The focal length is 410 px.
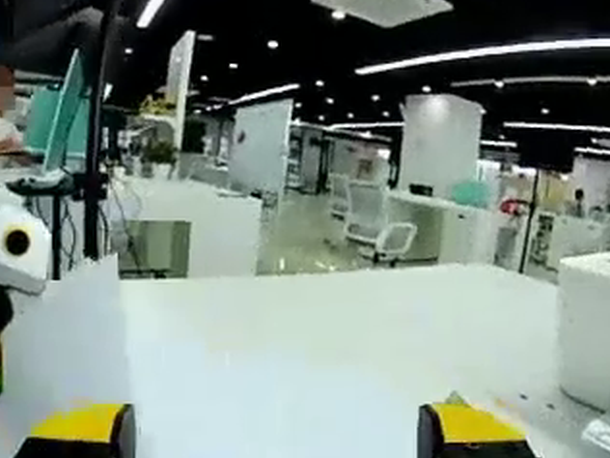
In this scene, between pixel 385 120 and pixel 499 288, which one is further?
pixel 385 120

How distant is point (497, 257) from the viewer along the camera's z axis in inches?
145.60

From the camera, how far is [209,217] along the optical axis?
2.04 metres

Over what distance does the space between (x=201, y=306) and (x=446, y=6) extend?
3.38m

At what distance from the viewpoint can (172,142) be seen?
326.3cm

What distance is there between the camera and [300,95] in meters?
5.12

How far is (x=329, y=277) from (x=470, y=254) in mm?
2980

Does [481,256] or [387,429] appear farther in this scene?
[481,256]

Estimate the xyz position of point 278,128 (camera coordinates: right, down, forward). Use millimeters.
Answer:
(-164, -646, 2556)

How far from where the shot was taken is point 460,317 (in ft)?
1.91

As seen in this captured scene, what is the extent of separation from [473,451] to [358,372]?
0.33m

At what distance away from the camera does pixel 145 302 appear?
1.658ft

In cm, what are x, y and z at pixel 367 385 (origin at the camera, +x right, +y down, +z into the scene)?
(6.2, 15.0, 36.7)

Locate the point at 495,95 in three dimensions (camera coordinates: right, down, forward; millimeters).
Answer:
(2826, -1937, 5297)

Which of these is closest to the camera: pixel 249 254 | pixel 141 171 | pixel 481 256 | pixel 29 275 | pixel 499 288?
pixel 29 275

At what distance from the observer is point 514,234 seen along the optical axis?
367.8 centimetres

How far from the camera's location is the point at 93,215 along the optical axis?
0.83 metres

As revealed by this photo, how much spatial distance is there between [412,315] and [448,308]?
92 mm

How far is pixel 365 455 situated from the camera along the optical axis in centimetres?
26.2

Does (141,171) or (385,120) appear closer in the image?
(141,171)

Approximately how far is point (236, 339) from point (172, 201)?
166.5 cm

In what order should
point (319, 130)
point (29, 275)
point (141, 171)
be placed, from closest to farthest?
point (29, 275) → point (141, 171) → point (319, 130)

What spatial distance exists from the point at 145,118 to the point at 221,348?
10.711 feet
